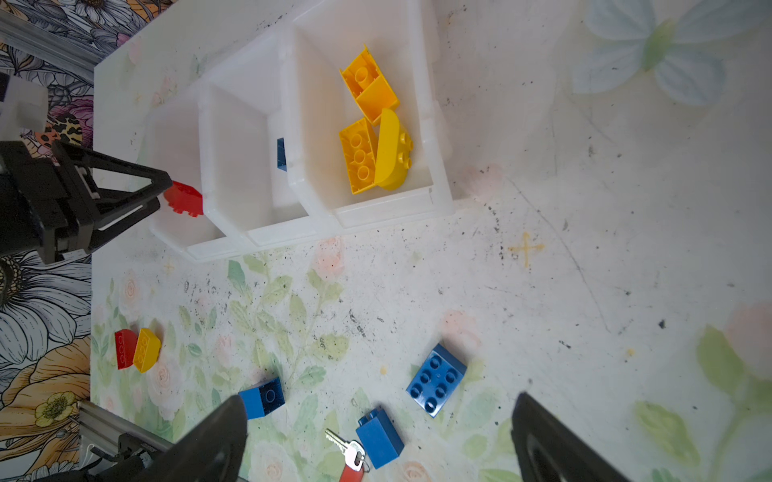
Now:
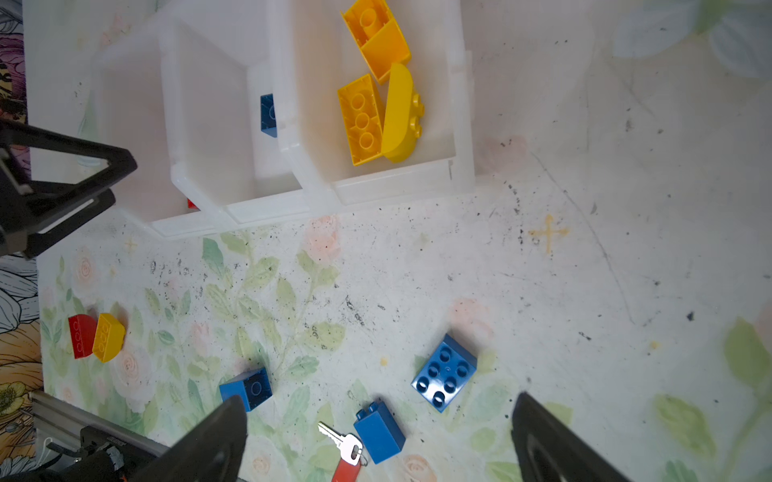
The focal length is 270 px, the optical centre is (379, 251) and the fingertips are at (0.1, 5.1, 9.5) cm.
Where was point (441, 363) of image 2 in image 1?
[431, 370]
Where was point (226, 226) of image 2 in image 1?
[247, 249]
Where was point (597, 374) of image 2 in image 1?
[578, 381]
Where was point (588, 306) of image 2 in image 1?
[566, 316]
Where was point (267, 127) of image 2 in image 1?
[282, 164]
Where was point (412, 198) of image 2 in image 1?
[405, 220]
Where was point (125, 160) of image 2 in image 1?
[164, 179]
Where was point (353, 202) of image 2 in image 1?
[352, 226]
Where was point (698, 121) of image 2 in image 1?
[653, 146]
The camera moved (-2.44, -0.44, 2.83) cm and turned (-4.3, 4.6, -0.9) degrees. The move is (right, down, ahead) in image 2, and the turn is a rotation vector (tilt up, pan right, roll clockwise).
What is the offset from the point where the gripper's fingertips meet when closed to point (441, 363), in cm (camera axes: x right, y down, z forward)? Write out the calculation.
In image 1: (431, 370)
Lens distortion: small
Without the rotation = (431, 370) rotated by (4.3, -4.6, 0.9) degrees = (406, 346)
Parallax in x = 406 - 441 = -35 px
Pixels from centre = 406 - 379 = 27 px
Depth = (focal length * move right - pixels from centre * move ahead) / parallax = (270 * (-2.44) - 27 * 2.83) / (-35) = (-658.8 - 76.41) / (-35) = -735.21 / (-35) = 21.0 cm
Right of the camera: about 4.8 cm
Down from the camera: about 8.1 cm
Offset = (right, down, depth) - fingertips = (4.8, 8.1, 21.0) - (0.1, 5.1, 9.5) = (4.7, 3.0, 11.5) cm
Would closing now pinch that exact spot? no
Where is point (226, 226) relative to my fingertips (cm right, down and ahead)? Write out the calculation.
In image 1: (247, 249)
Lens distortion: small
Without the rotation = (247, 249) rotated by (4.3, -4.6, 0.9) degrees = (219, 226)
Parallax in x = 219 - 226 = -7 px, too small to triangulate
Depth: about 27.9 cm
Right of the camera: about -15.8 cm
Down from the camera: about -2.4 cm
Offset = (right, down, depth) - fingertips = (-15.8, -2.4, 27.9) - (0.1, 5.1, 9.5) = (-15.9, -7.5, 18.4) cm
Would closing now pinch that exact spot? no
